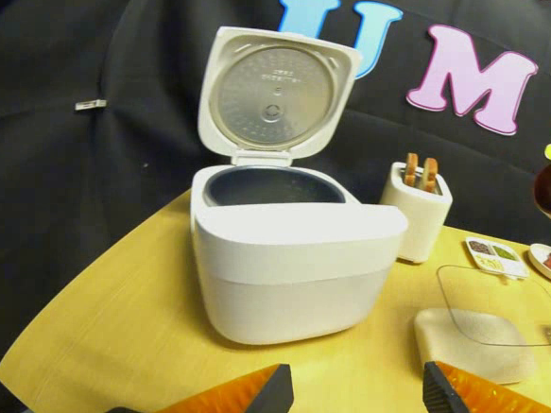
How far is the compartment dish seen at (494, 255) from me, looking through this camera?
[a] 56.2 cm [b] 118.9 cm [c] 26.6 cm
a
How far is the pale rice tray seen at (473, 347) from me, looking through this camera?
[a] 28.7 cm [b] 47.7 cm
a
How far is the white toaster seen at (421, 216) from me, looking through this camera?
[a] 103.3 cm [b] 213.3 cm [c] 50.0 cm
c
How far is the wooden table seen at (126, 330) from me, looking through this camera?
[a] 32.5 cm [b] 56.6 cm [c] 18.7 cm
a
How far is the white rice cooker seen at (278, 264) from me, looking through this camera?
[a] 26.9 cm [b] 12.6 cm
a
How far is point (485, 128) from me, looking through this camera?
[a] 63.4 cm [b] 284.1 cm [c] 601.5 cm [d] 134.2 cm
a
